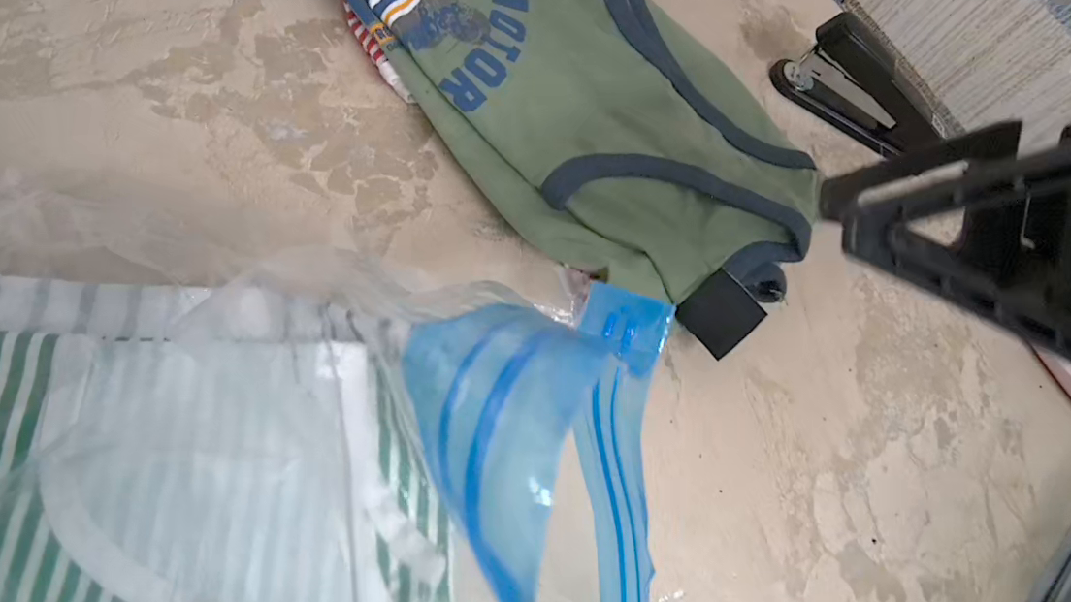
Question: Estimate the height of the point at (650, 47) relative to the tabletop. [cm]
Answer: 4.1 centimetres

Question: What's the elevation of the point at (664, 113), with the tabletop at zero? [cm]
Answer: 3.6 centimetres

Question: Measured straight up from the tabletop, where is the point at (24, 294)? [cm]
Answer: 0.0 centimetres

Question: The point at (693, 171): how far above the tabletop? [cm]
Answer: 3.7 centimetres

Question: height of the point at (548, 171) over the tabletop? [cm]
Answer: 2.2 centimetres

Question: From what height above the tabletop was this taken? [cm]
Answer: 32.9 centimetres

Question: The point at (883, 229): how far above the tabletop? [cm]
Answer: 19.2 centimetres

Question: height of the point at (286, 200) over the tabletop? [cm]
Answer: 0.0 centimetres

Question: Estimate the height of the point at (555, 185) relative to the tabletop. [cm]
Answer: 2.5 centimetres

